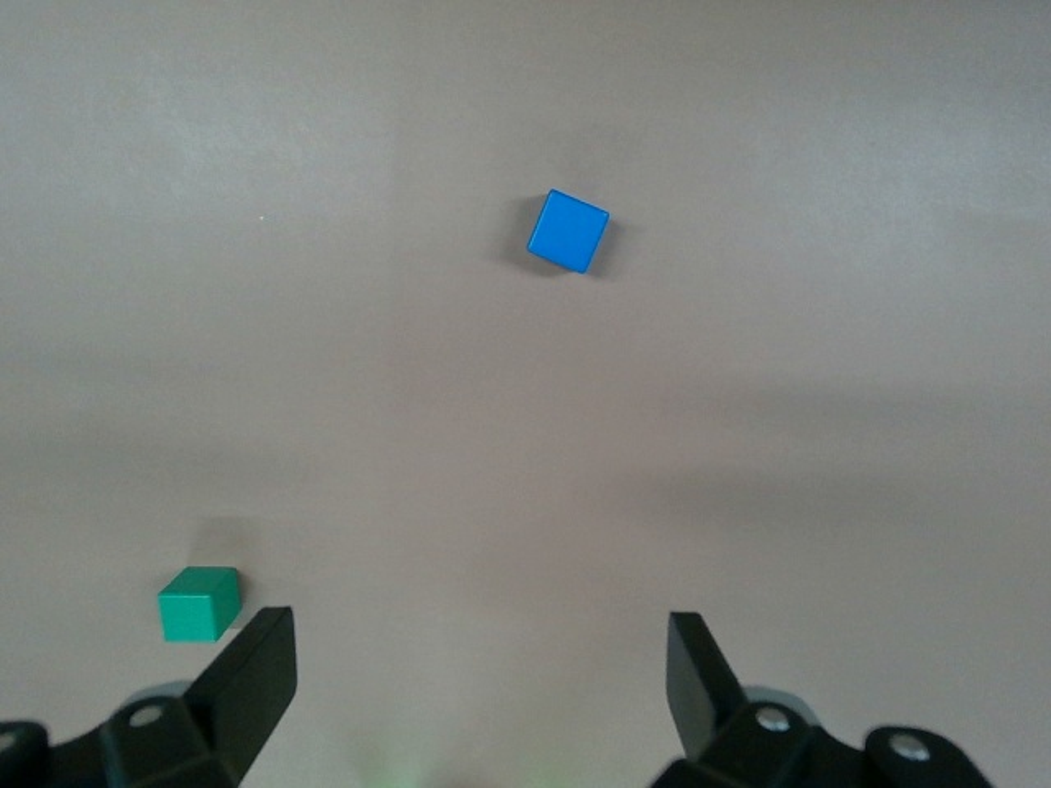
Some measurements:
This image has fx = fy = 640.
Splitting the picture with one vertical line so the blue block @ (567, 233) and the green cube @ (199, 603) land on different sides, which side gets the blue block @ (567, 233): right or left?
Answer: Right
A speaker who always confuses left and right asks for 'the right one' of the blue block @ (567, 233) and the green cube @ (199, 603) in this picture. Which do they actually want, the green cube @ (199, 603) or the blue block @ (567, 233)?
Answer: The green cube
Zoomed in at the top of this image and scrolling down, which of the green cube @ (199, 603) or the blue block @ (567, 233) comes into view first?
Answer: The blue block
